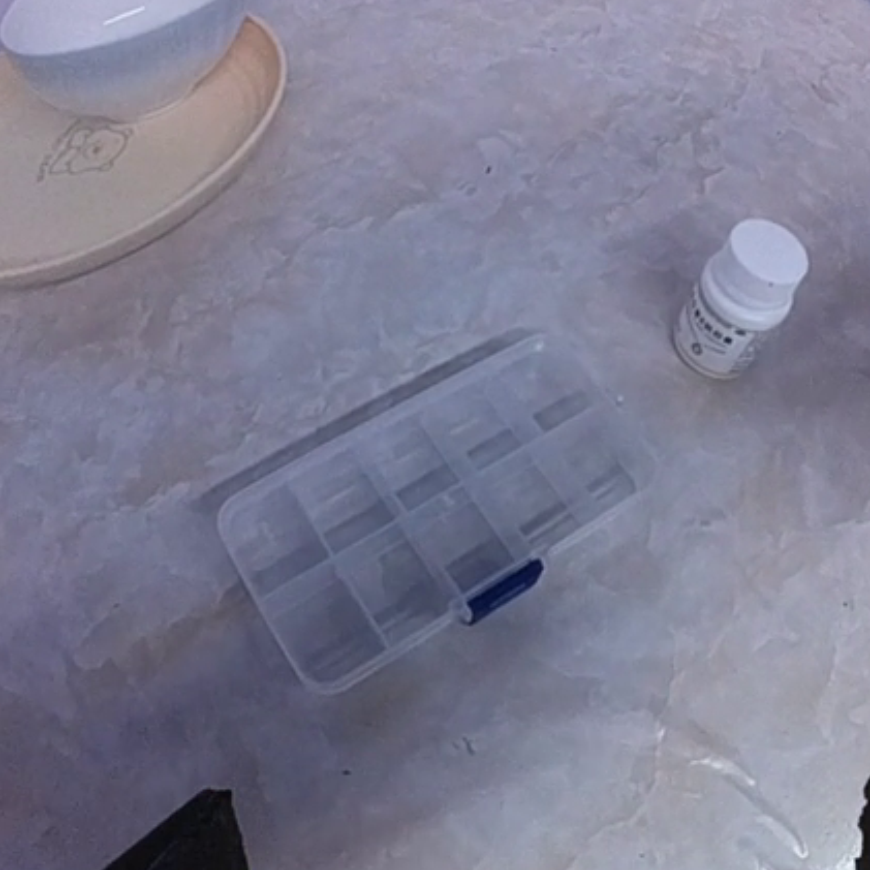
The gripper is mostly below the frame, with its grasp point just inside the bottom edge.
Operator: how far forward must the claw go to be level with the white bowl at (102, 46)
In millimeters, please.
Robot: 204
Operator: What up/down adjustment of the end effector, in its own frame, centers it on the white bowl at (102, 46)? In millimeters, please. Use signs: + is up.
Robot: 142
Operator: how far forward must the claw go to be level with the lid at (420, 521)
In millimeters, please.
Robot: 138
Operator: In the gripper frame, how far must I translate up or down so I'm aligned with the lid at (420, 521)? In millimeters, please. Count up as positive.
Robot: -29
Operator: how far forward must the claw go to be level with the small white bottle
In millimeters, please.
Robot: 173
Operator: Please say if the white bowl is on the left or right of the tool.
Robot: left
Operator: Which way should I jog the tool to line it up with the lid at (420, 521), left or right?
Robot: left
